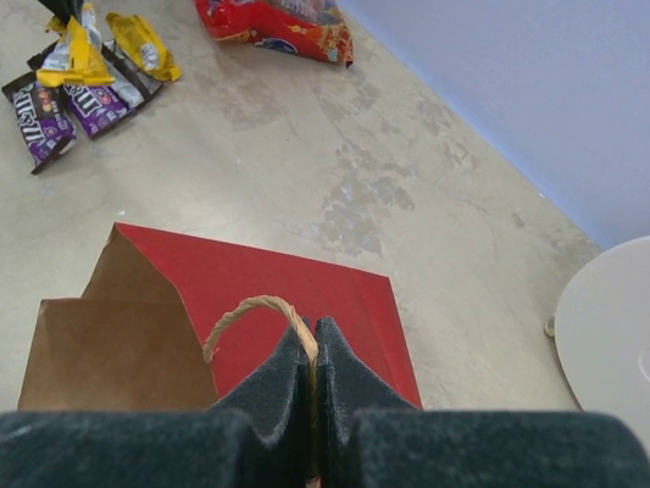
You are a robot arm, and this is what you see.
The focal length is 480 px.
Q1. Estimate the width of the yellow wrapper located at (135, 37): is it below 3 inches?
A1. yep

Q2. Which 3D move takes the red cartoon-printed bag located at (279, 12) to the yellow wrapper located at (135, 37), stated as camera left/right, up/down and forward/back distances? In inches, please. Count right and down and forward as positive.
A2. (-7.1, +1.3, -0.2)

